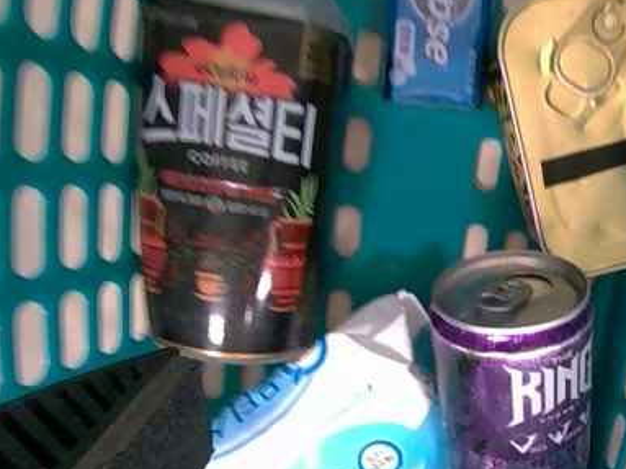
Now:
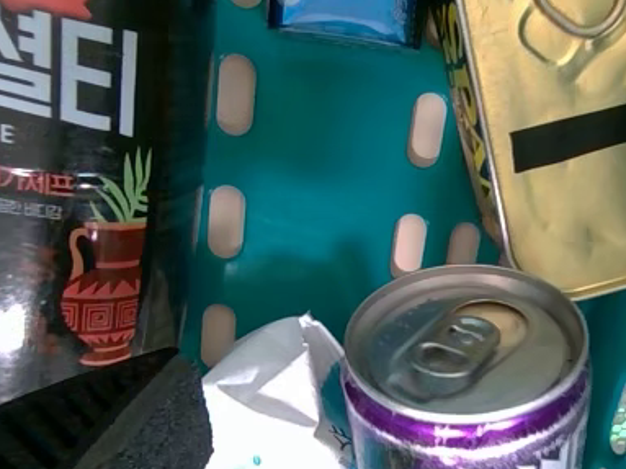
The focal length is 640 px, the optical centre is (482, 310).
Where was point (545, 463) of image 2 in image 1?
[560, 369]
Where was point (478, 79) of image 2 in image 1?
[518, 127]
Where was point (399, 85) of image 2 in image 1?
[468, 134]
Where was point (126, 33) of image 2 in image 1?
[310, 107]
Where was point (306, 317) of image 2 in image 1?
[403, 292]
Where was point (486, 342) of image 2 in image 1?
[523, 294]
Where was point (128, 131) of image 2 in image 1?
[307, 164]
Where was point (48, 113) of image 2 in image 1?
[266, 154]
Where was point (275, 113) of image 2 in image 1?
[383, 156]
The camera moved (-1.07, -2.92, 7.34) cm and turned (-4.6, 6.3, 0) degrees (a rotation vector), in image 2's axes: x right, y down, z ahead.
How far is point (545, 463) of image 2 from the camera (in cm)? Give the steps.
In image 1: (560, 369)
Lens distortion: small
With the camera's turn undone = (560, 369) rotated by (4.6, -6.3, 0) degrees = (489, 317)
Shift in y = 317 - 463 = -146 px
Pixels from centre = 317 - 310 = 7 px
Depth = (focal length × move down - pixels from centre × move ahead) / shift = (640 × (-2.92) - 7 × 7.34) / (-146) = (-1868.8 - 51.38) / (-146) = -1920.18 / (-146) = 13.2 cm
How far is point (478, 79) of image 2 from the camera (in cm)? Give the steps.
In image 1: (518, 127)
Lens distortion: small
With the camera's turn undone = (518, 127) rotated by (4.6, -6.3, 0) degrees = (448, 70)
Shift in x = 448 - 478 = -30 px
Pixels from centre = 448 - 482 = -34 px
Depth = (focal length × move right - pixels from centre × move ahead) / shift = (640 × (-1.07) - (-34) × 7.34) / (-30) = (-684.8 - (-249.56)) / (-30) = -435.24 / (-30) = 14.5 cm
